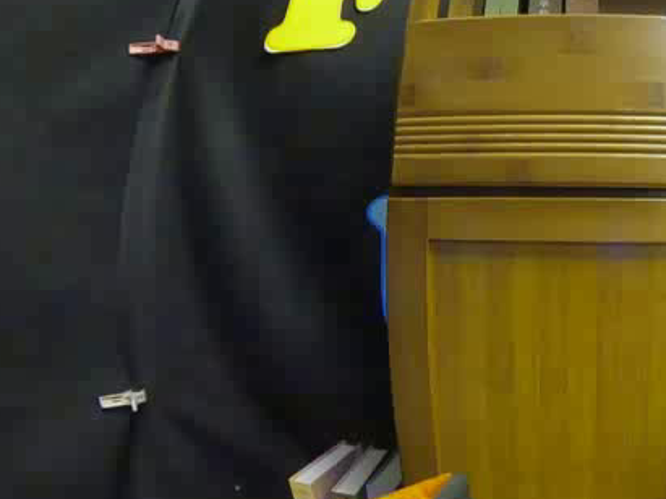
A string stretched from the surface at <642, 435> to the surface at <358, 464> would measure 414 millimeters.
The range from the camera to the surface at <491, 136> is 347 millimeters.
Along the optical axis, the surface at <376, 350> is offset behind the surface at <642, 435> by 555 millimeters.
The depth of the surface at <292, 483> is 579 millimeters.
